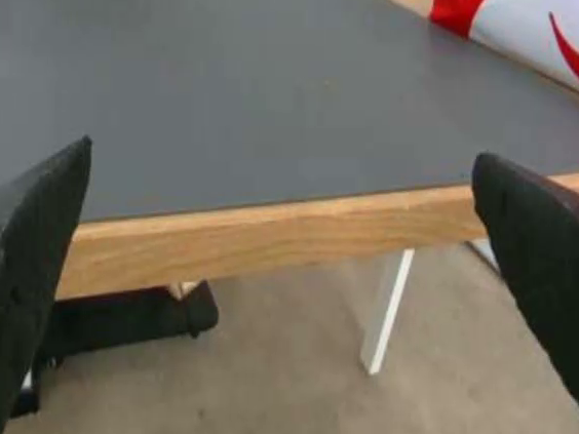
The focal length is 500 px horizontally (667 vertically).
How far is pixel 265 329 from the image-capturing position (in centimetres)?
138.4

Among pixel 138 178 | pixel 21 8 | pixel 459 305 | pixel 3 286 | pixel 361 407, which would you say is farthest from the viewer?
pixel 459 305

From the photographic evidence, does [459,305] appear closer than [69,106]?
No

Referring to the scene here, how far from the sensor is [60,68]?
306mm

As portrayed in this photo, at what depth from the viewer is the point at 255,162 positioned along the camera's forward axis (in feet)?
0.878

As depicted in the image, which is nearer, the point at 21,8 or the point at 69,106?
the point at 69,106

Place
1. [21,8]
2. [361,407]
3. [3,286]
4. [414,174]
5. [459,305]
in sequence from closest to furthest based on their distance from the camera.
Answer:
[3,286]
[414,174]
[21,8]
[361,407]
[459,305]

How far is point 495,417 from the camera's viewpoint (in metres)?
1.335

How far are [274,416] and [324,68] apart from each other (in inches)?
35.83

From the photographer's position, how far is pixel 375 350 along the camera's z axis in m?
1.337

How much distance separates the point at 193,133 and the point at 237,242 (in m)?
0.069

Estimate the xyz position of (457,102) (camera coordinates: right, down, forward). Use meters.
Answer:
(0.128, -0.067, 0.395)

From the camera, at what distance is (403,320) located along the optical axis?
5.047 feet

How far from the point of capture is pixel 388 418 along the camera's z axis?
1.256 metres

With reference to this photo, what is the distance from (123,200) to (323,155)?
11.8 centimetres

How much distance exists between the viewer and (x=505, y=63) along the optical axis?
49.7 cm

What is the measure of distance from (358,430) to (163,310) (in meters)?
0.532

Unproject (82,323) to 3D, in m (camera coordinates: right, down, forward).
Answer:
(-0.514, 0.199, 1.214)

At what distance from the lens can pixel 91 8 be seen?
1.327 ft

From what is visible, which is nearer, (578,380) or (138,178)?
(578,380)

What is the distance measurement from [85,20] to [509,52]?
39.7 cm

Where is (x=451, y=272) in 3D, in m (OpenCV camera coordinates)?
(0.551, 0.140, 1.799)

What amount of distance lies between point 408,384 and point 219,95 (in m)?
1.154
